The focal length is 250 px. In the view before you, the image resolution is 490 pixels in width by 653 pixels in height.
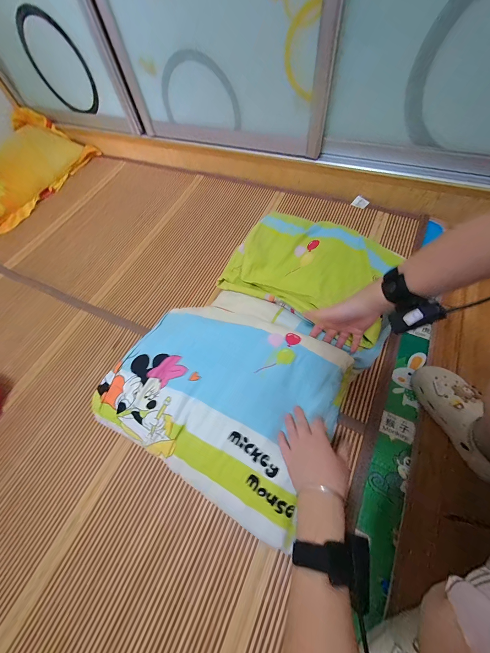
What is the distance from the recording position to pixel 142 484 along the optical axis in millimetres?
724

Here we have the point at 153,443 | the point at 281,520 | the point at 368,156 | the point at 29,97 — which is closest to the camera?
the point at 281,520

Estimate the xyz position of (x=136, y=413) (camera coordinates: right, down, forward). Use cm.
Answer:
(-20.2, 16.3, 46.0)

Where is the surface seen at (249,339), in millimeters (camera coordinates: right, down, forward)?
(10, 26, 502)

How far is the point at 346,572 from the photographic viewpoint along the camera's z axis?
30.4 centimetres

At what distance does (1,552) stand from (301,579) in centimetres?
71.2

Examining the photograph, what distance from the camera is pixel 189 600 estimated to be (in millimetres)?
589

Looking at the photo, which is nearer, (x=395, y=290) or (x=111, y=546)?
(x=395, y=290)

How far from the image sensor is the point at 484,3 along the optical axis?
40.6 cm

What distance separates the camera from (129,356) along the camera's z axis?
529mm

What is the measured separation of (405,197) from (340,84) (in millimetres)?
336

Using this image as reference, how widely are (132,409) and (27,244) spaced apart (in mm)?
869

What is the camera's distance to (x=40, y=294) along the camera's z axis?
0.816 meters

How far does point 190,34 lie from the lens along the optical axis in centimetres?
70.2

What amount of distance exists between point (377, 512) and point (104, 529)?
2.137ft

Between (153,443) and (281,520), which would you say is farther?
(153,443)

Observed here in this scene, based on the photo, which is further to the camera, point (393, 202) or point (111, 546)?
point (393, 202)

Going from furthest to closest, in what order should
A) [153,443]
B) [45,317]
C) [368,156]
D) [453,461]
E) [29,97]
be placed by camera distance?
[29,97]
[45,317]
[368,156]
[453,461]
[153,443]

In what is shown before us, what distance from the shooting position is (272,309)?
616mm

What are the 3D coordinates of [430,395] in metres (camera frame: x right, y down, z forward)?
(0.392, 0.145, 0.520)

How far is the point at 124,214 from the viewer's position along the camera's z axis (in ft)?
3.158

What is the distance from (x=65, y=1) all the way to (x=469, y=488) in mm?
1637

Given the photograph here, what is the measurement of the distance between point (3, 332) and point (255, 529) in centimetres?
91.5
